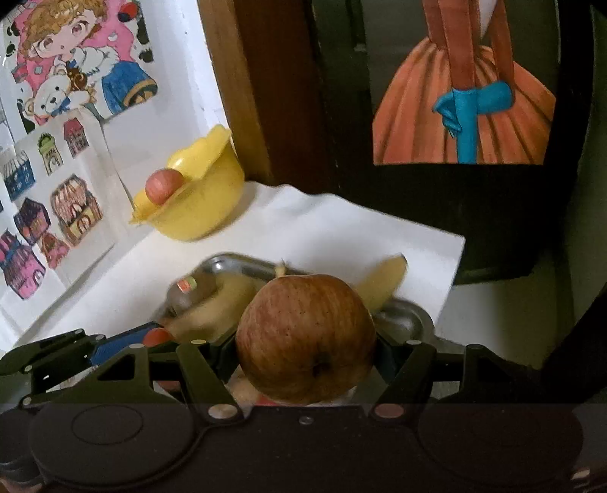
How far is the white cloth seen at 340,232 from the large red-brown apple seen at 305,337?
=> 307 millimetres
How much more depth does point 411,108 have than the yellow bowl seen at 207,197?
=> 215 millimetres
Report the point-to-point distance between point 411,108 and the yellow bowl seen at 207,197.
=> 531 millimetres
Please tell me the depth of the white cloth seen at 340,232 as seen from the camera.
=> 394 millimetres
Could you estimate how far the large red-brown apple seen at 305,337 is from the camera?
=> 99 millimetres
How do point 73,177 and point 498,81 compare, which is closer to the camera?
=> point 73,177
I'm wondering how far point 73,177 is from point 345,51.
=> 598 millimetres
